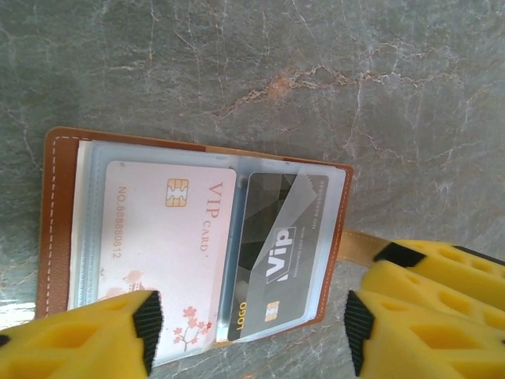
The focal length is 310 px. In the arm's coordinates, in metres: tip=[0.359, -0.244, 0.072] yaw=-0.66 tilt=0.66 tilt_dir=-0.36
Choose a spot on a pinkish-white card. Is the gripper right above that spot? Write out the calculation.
Pinkish-white card: pixel (167, 212)
Spot straight below the gripper: (186, 249)
Offset right in the image ~ -0.006 m
Offset up in the image ~ 0.018 m
Image right, in the arm's axes = (cos(yaw), sin(yaw)) = (cos(-0.66), sin(-0.66)) = (0.790, -0.613)
Image up, in the arm's axes = (-sin(yaw), cos(yaw)) = (0.613, 0.790)
Move = offset right * image right + offset up * image up = -0.006 * (0.790, -0.613) + 0.018 * (0.613, 0.790) = (0.006, 0.018) m
Goal = tip + move = (0.359, -0.244) + (0.006, 0.018) = (0.365, -0.226) m
Length of the move = sqrt(0.006**2 + 0.018**2) = 0.019 m
Lined up (within 0.02 m)? 0.019 < 0.02, so yes
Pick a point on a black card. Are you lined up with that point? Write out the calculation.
Black card: pixel (272, 280)
Spot straight below the gripper: (186, 249)
Offset right in the image ~ 0.047 m
Offset up in the image ~ -0.031 m
Image right, in the arm's axes = (cos(yaw), sin(yaw)) = (cos(-0.66), sin(-0.66)) = (0.790, -0.613)
Image up, in the arm's axes = (-sin(yaw), cos(yaw)) = (0.613, 0.790)
Move = offset right * image right + offset up * image up = 0.047 * (0.790, -0.613) + (-0.031) * (0.613, 0.790) = (0.018, -0.053) m
Goal = tip + move = (0.359, -0.244) + (0.018, -0.053) = (0.377, -0.297) m
Length of the move = sqrt(0.018**2 + (-0.053)**2) = 0.056 m
Lined up (within 0.02 m)? 0.056 >= 0.02, so no
